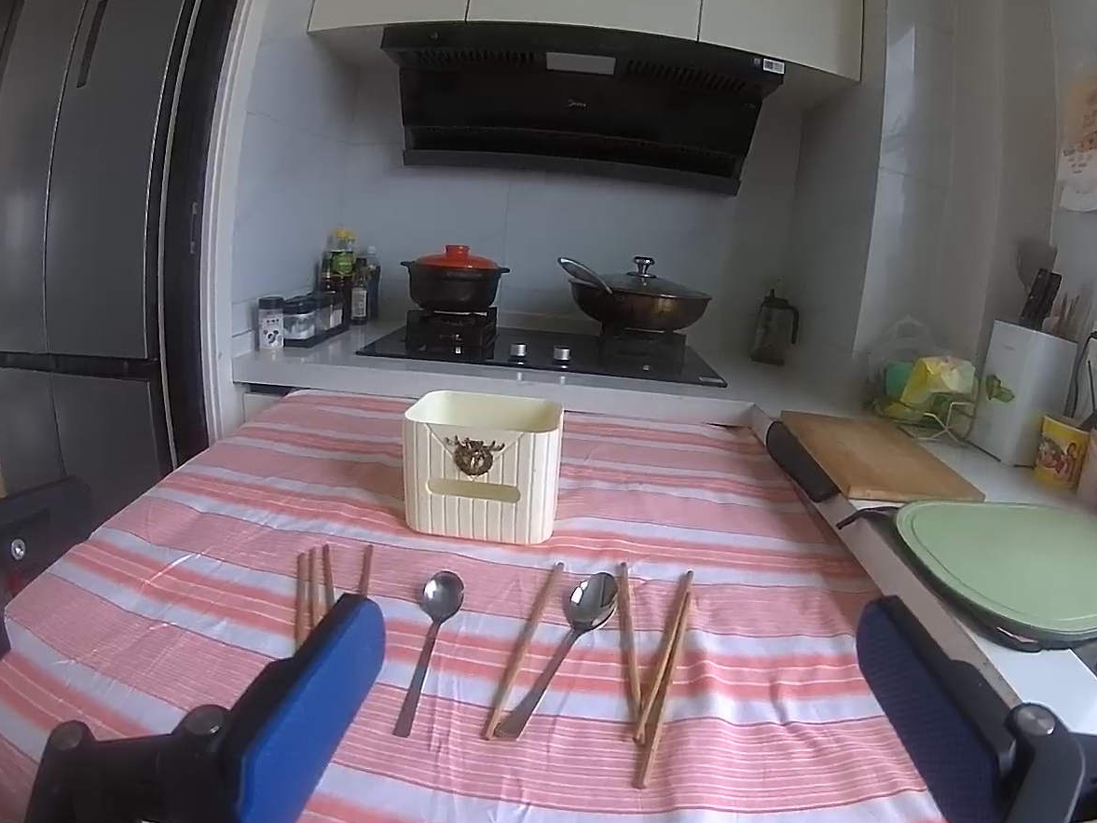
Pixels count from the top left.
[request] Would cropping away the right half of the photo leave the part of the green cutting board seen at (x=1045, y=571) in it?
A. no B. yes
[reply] A. no
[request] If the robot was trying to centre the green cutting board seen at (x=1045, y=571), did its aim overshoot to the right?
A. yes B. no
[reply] B. no
